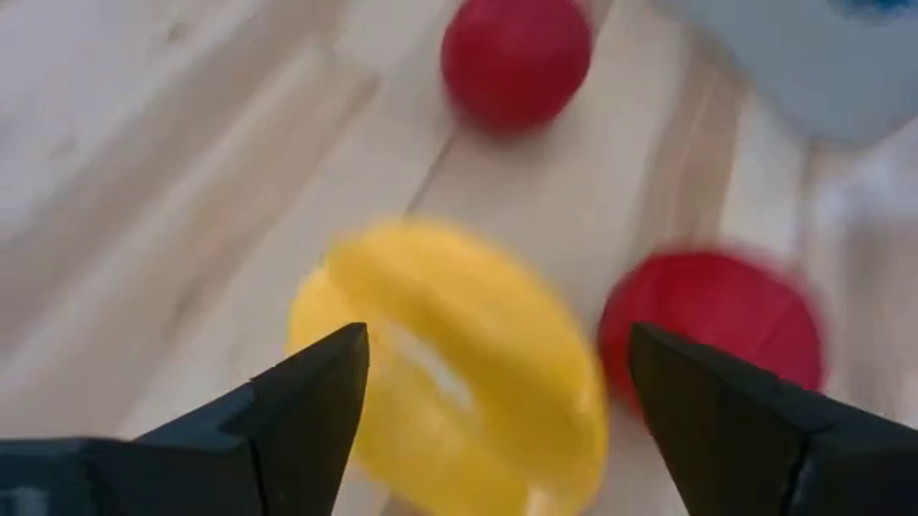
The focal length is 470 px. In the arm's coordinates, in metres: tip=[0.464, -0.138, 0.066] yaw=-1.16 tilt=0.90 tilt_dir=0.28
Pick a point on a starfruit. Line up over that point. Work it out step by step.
Starfruit: pixel (459, 357)
Spot straight below the gripper: (491, 364)
Error right in the image ≈ -0.008 m
Error up in the image ≈ 0.001 m
Image right, in the arm's axes = (cos(yaw), sin(yaw)) = (cos(-1.16), sin(-1.16)) = (0.399, -0.917)
Image up, in the arm's axes = (-sin(yaw), cos(yaw)) = (0.917, 0.399)
Move = error right × image right + error up × image up = -0.008 × (0.399, -0.917) + 0.001 × (0.917, 0.399) = (-0.002, 0.008) m
Goal = tip + move = (0.464, -0.138) + (-0.002, 0.008) = (0.462, -0.130) m
Distance to move = √((-0.002)² + 0.008²) = 0.008 m
Lined up before the move (within 0.02 m)? 0.008 < 0.02, so yes
